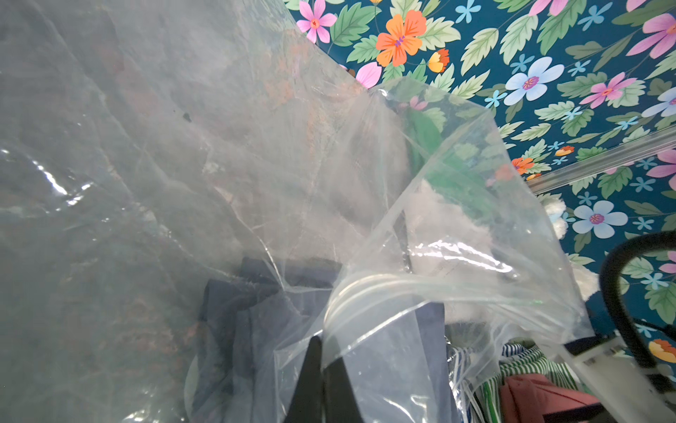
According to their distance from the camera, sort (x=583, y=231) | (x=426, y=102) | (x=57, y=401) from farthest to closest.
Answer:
1. (x=583, y=231)
2. (x=426, y=102)
3. (x=57, y=401)

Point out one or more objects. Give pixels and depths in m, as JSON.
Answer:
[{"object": "vacuum bag", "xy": [183, 165], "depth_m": 0.176}]

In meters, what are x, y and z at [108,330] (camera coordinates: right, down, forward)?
(-0.118, 0.059, 0.126)

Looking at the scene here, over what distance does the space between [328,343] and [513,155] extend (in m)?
0.711

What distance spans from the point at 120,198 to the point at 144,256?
0.037 meters

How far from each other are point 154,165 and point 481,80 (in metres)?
0.517

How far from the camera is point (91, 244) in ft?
0.433

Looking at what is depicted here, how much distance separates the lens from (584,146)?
0.563 metres

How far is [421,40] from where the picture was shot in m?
0.372

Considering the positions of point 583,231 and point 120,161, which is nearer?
point 120,161

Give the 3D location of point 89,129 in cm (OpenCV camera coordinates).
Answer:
(-15.0, -4.9, 14.8)

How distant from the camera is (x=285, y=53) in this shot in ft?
0.985

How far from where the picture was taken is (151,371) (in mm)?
131

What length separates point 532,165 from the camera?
0.622m

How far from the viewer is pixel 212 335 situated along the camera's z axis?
0.154 meters

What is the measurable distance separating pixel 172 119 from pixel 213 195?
0.209 ft

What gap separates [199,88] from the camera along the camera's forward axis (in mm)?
205

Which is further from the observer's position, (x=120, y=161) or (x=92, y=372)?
(x=120, y=161)
